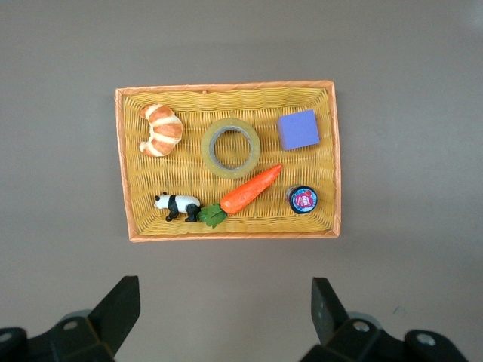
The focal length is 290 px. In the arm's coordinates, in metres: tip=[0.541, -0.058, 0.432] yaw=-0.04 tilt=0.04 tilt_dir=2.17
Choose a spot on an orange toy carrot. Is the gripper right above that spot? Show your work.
Orange toy carrot: pixel (235, 200)
Spot straight below the gripper: (244, 204)
Error right in the picture: about -0.016 m
Error up in the picture: about 0.009 m
Picture right, in the arm's axes = (cos(yaw), sin(yaw)) = (cos(-0.04), sin(-0.04)) = (0.999, -0.040)
Picture up, in the arm's axes = (-sin(yaw), cos(yaw)) = (0.040, 0.999)
Move = error right * picture right + error up * picture up = -0.016 * (0.999, -0.040) + 0.009 * (0.040, 0.999) = (-0.016, 0.010) m
Goal = tip + move = (0.541, -0.058) + (-0.016, 0.010) = (0.525, -0.048) m
Distance to move = sqrt((-0.016)^2 + 0.010^2) = 0.019 m
Lined up (within 0.02 m)? 0.019 < 0.02, so yes
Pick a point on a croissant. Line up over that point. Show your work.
Croissant: pixel (164, 124)
Spot straight below the gripper: (244, 204)
Error right in the picture: about -0.143 m
Error up in the picture: about 0.153 m
Picture right, in the arm's axes = (cos(yaw), sin(yaw)) = (cos(-0.04), sin(-0.04)) = (0.999, -0.040)
Picture up, in the arm's axes = (-sin(yaw), cos(yaw)) = (0.040, 0.999)
Move = error right * picture right + error up * picture up = -0.143 * (0.999, -0.040) + 0.153 * (0.040, 0.999) = (-0.137, 0.159) m
Goal = tip + move = (0.541, -0.058) + (-0.137, 0.159) = (0.404, 0.101) m
Distance to move = sqrt((-0.137)^2 + 0.159^2) = 0.210 m
Lined up before the move (within 0.02 m)? 0.210 >= 0.02, so no
